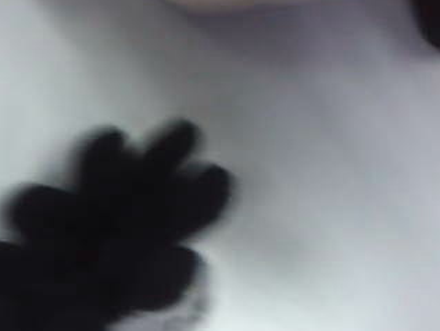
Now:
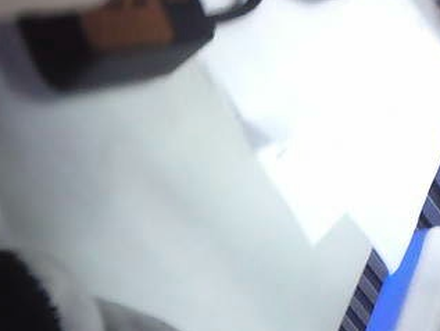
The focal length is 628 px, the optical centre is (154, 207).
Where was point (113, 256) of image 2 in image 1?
out of view
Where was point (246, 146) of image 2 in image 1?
out of view
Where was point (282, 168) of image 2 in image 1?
out of view
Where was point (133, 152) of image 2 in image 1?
out of view
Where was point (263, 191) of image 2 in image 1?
out of view
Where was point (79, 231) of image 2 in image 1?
out of view
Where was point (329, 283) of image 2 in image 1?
out of view
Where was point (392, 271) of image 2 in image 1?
out of view
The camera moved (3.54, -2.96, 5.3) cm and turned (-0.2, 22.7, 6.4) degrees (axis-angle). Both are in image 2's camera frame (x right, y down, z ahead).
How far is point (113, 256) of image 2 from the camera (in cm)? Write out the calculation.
Match in image 1: out of view, so can't triangulate
Estimated depth ≈ 24.8 cm
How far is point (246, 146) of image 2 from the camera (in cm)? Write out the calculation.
Match in image 1: out of view, so can't triangulate
Estimated depth ≈ 31.4 cm
